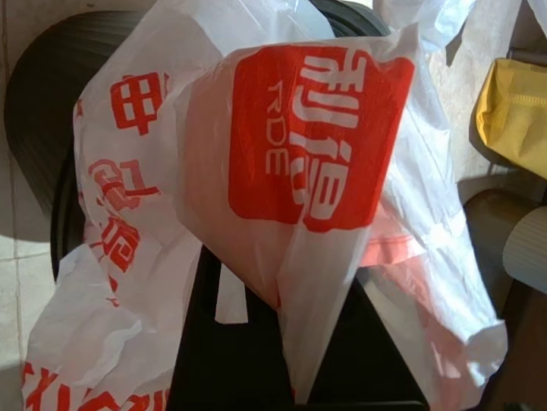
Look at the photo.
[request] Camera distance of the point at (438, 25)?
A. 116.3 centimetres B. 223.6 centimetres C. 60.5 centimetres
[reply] C.
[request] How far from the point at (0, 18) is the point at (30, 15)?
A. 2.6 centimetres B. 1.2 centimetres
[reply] A.
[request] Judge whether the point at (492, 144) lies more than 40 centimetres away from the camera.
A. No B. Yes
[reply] B.
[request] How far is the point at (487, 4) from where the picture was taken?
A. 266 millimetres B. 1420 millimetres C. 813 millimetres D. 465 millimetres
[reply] C.
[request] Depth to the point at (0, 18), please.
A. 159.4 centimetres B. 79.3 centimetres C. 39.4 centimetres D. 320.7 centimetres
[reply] C.
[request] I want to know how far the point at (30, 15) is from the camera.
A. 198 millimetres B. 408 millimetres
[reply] B.
